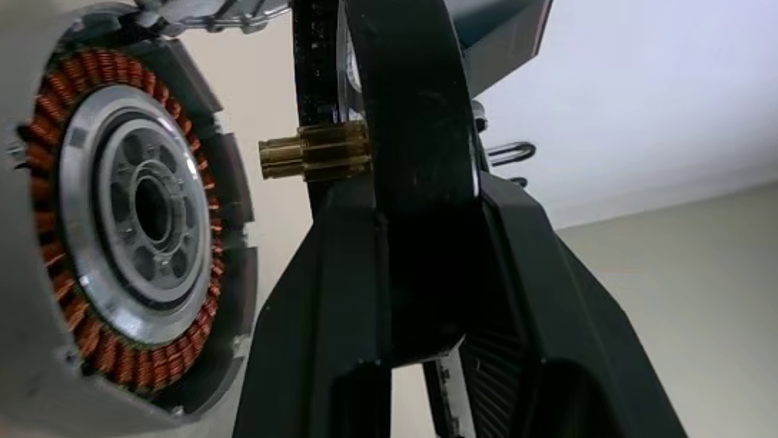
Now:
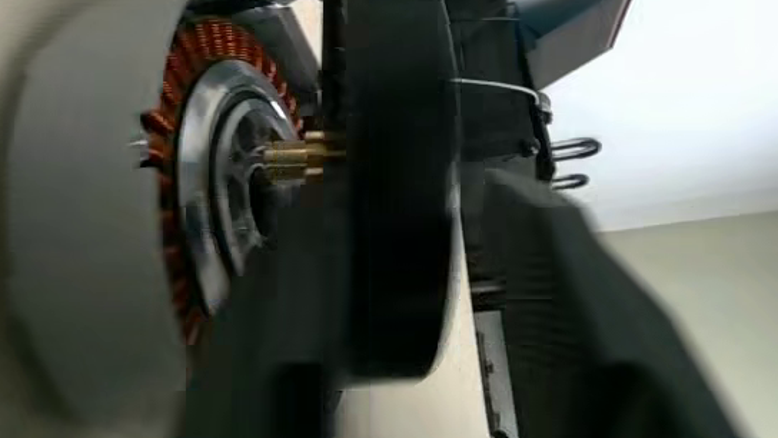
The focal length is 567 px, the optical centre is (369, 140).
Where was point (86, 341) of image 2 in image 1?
out of view
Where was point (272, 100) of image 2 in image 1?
[163, 121]
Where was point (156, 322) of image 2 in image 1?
[37, 304]
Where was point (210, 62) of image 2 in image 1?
[97, 87]
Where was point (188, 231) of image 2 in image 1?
[69, 230]
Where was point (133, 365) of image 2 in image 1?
[20, 343]
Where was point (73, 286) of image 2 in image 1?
out of view
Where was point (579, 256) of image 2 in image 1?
on the gripper
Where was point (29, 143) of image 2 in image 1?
out of view
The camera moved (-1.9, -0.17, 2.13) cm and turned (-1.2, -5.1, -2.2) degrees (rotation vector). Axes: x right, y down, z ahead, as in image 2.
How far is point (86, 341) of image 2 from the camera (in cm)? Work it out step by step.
Match in image 1: out of view, so can't triangulate
Depth by eye: about 8.2 cm
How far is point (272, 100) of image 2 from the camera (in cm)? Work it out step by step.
Match in image 1: (163, 121)
Lens distortion: small
Without the rotation = (163, 121) rotated by (1.2, 5.1, 2.2) degrees = (219, 103)
Disparity in x = 219 - 272 = -53 px
Pixels from centre = 219 - 369 = -150 px
Depth = (focal length * move right - pixels from centre * move ahead) / disparity = (567 * (-1.9) - (-150) * 2.13) / (-53) = (-1077.3 - (-319.5)) / (-53) = -757.8 / (-53) = 14.3 cm
